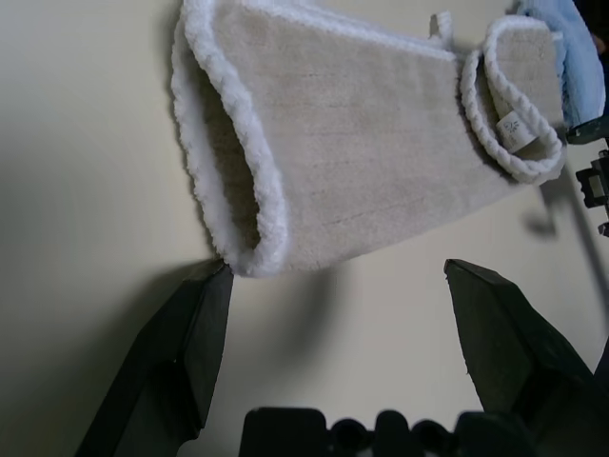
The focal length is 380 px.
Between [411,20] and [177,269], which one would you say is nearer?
[177,269]

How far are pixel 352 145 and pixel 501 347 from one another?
0.107 metres

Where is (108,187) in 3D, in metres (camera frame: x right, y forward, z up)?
(-0.062, 0.118, 0.014)

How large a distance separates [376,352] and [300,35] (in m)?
0.146

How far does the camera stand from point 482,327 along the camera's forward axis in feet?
0.317

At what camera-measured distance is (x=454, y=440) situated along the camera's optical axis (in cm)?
6.1

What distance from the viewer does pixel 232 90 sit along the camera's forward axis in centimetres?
12.2

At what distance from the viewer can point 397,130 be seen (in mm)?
194

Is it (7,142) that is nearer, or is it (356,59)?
(7,142)

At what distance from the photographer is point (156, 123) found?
0.132 m

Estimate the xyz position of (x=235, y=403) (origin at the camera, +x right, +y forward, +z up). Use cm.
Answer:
(-2.4, 12.9, -6.0)

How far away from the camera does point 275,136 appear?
138mm

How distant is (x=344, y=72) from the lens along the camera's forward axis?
17.2cm

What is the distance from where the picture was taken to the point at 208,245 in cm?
13.5

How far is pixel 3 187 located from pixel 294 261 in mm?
86

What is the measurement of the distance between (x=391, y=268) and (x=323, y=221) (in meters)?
0.073

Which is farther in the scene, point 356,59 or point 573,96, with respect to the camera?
point 573,96

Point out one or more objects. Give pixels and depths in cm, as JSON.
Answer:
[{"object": "rolled white hem", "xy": [239, 171], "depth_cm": 13.7}]
